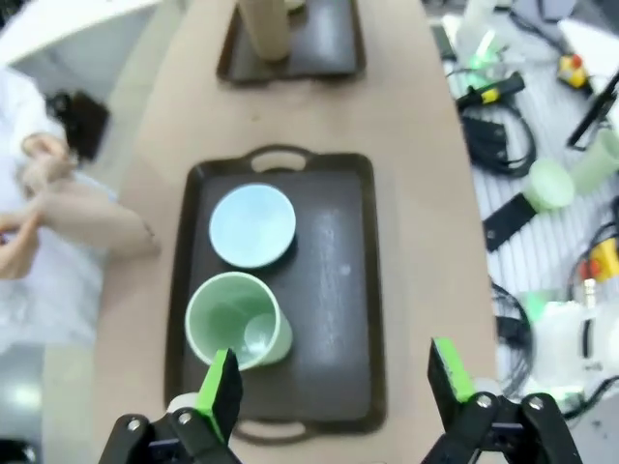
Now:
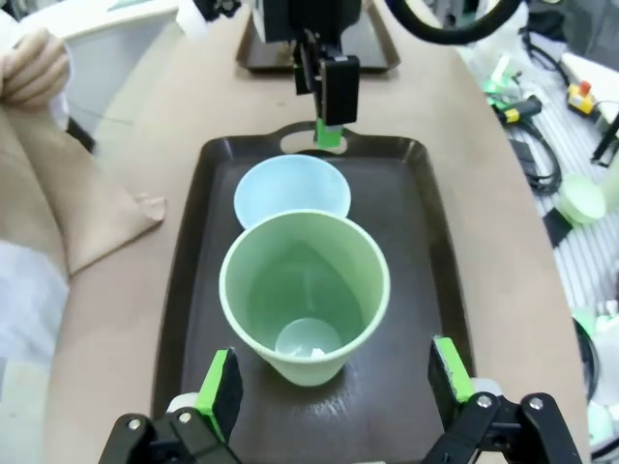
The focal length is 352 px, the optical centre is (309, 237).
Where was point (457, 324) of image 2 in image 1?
[376, 321]
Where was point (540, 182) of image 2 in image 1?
[509, 166]
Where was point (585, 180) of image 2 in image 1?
[555, 166]
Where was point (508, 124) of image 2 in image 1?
[486, 104]
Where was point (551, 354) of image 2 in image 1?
[466, 346]
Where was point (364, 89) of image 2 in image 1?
[332, 96]
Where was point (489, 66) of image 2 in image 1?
[474, 41]
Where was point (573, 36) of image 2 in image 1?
out of view
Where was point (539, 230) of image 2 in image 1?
[476, 235]
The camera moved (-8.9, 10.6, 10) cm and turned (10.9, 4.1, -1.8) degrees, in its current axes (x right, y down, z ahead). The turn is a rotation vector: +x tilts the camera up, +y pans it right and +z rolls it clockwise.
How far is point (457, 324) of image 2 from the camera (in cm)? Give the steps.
Match in image 1: (376, 321)
Lens distortion: too large to triangulate
Estimated depth ~ 31.3 cm
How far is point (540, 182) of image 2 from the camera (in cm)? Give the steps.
Match in image 1: (509, 166)
Lens distortion: too large to triangulate
Estimated depth ~ 62.5 cm
